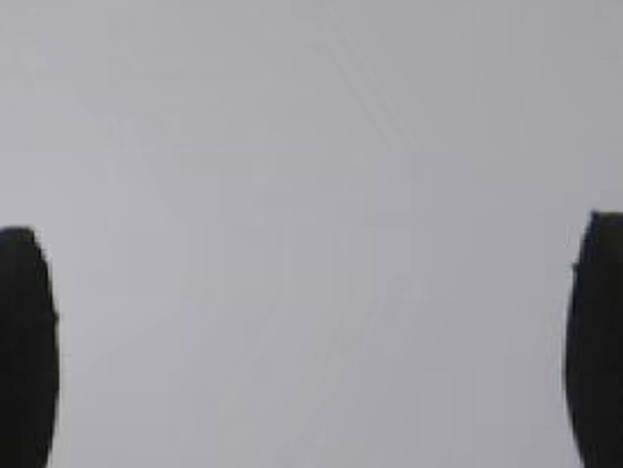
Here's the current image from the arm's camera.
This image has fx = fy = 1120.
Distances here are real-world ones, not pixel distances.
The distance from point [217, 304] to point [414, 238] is 3 inches.
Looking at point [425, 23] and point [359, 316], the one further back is point [425, 23].
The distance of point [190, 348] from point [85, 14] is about 5 inches.
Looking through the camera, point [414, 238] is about 15 inches away.
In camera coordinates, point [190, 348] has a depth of 14 inches.
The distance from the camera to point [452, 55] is 16 inches.
